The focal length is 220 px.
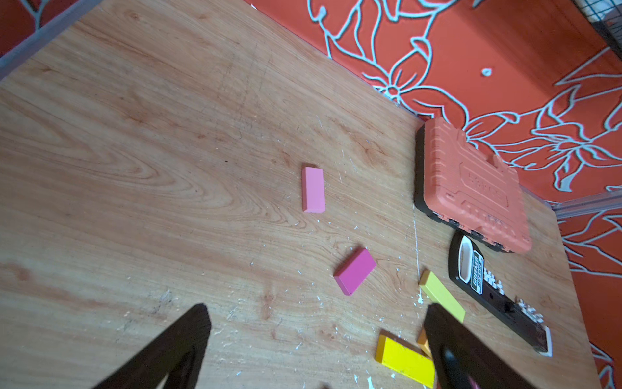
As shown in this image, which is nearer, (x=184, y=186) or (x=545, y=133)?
(x=184, y=186)

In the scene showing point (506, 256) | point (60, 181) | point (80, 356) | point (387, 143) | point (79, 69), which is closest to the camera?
point (80, 356)

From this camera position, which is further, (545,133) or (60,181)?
(545,133)

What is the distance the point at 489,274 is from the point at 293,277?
39.0 centimetres

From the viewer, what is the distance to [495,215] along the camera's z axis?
0.408m

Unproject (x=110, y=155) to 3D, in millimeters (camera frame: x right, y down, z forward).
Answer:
(-208, -38, 233)

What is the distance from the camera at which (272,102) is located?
34.1cm

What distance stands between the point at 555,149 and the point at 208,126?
0.771 meters

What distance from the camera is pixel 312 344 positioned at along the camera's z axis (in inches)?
10.41

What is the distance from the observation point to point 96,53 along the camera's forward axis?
25.6 centimetres

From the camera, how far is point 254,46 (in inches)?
14.10

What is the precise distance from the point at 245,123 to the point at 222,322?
23.0 cm

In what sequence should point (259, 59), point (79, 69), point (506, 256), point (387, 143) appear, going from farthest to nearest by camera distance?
point (506, 256), point (387, 143), point (259, 59), point (79, 69)

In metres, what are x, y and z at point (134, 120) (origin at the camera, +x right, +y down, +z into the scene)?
(-0.200, -0.079, 0.253)

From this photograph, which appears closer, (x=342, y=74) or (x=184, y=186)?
(x=184, y=186)

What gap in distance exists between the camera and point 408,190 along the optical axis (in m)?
0.415

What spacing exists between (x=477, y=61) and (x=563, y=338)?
582mm

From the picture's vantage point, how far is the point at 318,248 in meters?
0.304

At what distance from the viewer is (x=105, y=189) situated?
223 mm

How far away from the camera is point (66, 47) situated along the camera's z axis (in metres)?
0.246

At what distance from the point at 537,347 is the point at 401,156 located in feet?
1.381

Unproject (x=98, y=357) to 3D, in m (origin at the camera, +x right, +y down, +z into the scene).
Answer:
(-0.173, 0.124, 0.186)

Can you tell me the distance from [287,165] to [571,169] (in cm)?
76.3
